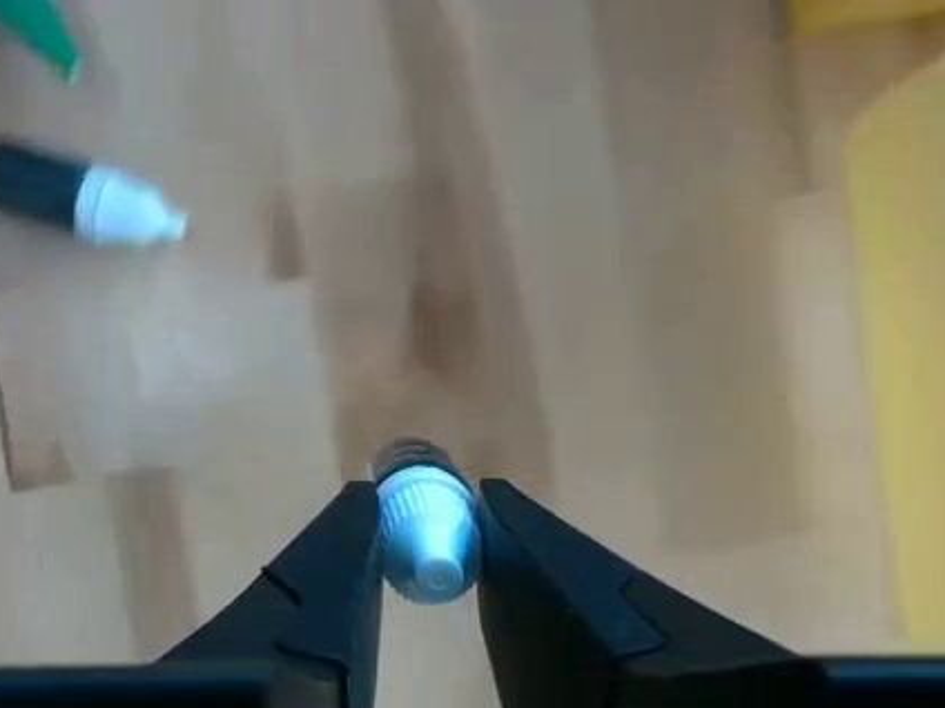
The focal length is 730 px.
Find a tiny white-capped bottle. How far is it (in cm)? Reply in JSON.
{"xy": [56, 190], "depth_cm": 17.2}
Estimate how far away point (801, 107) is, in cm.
20.2
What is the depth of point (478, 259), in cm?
19.7
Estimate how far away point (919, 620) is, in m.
0.210
